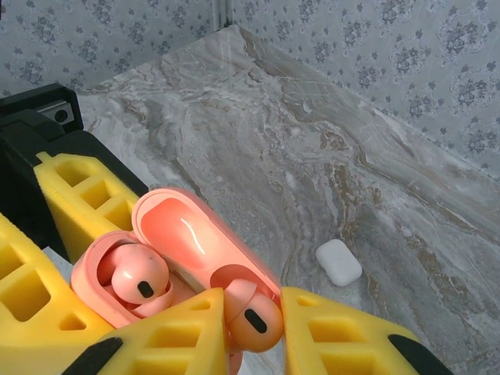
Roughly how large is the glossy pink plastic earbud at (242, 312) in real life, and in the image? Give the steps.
True span ≈ 1.9 cm
Edges: (224, 294), (274, 344)
Apparent span = sqrt((274 - 224)^2 + (344 - 294)^2) = 71 px
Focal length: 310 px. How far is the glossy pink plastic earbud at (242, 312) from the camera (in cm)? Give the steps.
Distance from the camera = focal length * true span / apparent span = 310 * 1.9 / 71 = 8.3 cm
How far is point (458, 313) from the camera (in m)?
0.378
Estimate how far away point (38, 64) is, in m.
0.585
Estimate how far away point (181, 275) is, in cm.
9.4
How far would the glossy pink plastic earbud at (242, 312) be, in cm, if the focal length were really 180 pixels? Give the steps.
Distance from the camera = focal length * true span / apparent span = 180 * 1.9 / 71 = 4.8 cm
